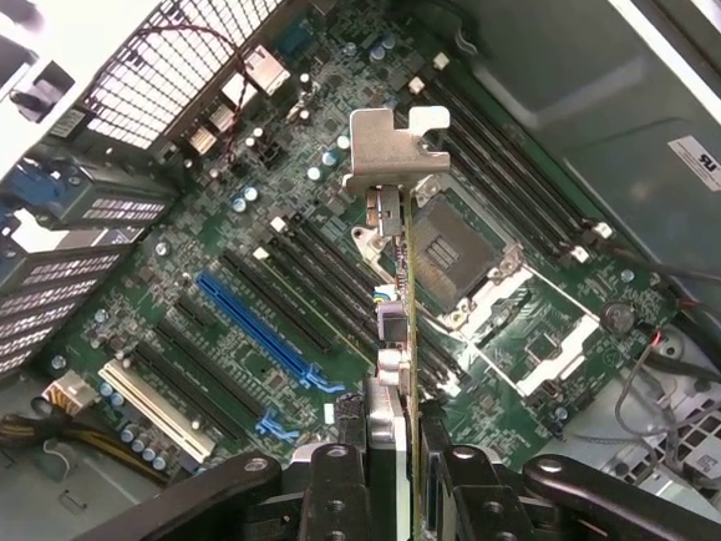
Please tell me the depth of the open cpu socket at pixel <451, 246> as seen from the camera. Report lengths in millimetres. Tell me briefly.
The camera is 312 mm from the open cpu socket at pixel <451, 246>.

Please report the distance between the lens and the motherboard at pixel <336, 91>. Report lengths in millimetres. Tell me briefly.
Approximately 302 mm.

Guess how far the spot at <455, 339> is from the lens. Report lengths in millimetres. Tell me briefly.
It's 317 mm away.

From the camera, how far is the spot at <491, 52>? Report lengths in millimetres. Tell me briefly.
Close to 276 mm.

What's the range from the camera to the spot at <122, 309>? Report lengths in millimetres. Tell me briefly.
It's about 310 mm away.

